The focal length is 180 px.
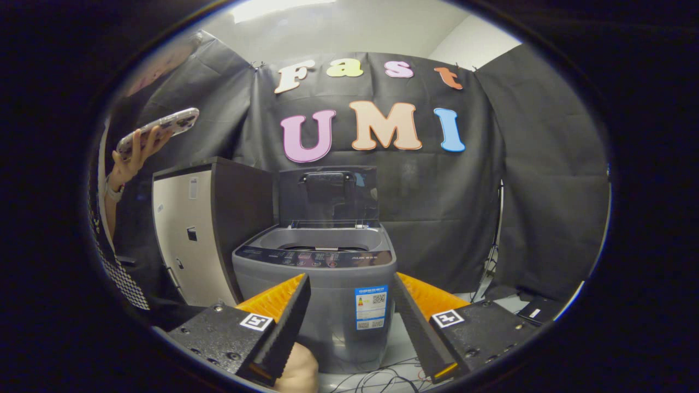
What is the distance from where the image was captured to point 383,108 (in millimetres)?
810

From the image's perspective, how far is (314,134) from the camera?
0.846 metres

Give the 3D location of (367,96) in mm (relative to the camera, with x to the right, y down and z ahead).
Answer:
(69, -667, 811)

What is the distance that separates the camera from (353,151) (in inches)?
33.48

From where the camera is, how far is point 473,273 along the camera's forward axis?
2.789 ft

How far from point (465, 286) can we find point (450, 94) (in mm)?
1378

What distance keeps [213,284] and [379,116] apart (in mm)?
1024

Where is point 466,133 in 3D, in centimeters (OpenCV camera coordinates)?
(63.3, -45.5, 79.3)

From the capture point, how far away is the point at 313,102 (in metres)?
0.825

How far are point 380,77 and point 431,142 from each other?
55.1 cm

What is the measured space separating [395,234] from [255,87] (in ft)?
4.626

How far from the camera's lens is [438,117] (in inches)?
31.45

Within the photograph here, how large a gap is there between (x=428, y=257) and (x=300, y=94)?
128.3cm

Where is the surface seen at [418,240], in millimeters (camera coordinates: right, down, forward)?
(329, 216, 861)

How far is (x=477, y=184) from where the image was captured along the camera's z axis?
0.802 m

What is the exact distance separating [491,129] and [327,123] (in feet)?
3.247

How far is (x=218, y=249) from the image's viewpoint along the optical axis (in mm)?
290

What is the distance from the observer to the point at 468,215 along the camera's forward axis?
82.5 centimetres
